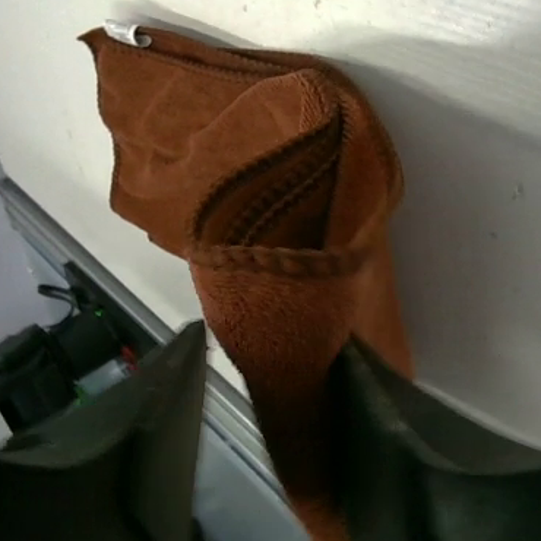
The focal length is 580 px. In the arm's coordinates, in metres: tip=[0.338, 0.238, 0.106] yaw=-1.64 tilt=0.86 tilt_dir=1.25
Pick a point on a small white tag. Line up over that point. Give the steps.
Small white tag: pixel (122, 32)
Where the gripper would land: (481, 192)
Offset right in the picture ≈ -0.202 m
Offset up in the picture ≈ 0.012 m
Picture right, in the arm's axes = (cos(yaw), sin(yaw)) = (cos(-1.64), sin(-1.64)) = (-0.069, -0.998)
Picture up, in the arm's axes = (-sin(yaw), cos(yaw)) = (0.998, -0.069)
Move = offset right × picture right + offset up × picture up = -0.202 × (-0.069, -0.998) + 0.012 × (0.998, -0.069) = (0.026, 0.201) m
Target = tip + move = (0.338, 0.238) + (0.026, 0.201) = (0.364, 0.439) m
Distance to move = √(0.026² + 0.201²) = 0.203 m
Lined up to begin with (within 0.02 m)? 0.203 ≥ 0.02, so no
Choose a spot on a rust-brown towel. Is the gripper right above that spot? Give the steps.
Rust-brown towel: pixel (258, 168)
Where the gripper would land: (481, 192)
Offset right in the picture ≈ -0.022 m
Offset up in the picture ≈ 0.032 m
Picture right, in the arm's axes = (cos(yaw), sin(yaw)) = (cos(-1.64), sin(-1.64)) = (-0.069, -0.998)
Picture up, in the arm's axes = (-sin(yaw), cos(yaw)) = (0.998, -0.069)
Move = offset right × picture right + offset up × picture up = -0.022 × (-0.069, -0.998) + 0.032 × (0.998, -0.069) = (0.033, 0.020) m
Target = tip + move = (0.338, 0.238) + (0.033, 0.020) = (0.371, 0.258) m
Distance to move = √(0.033² + 0.020²) = 0.039 m
Lined up (within 0.02 m)? 0.039 ≥ 0.02, so no
